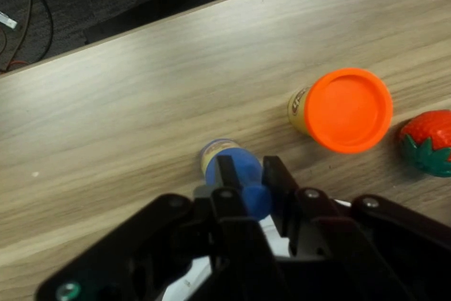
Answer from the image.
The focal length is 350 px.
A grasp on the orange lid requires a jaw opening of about 5 centimeters.
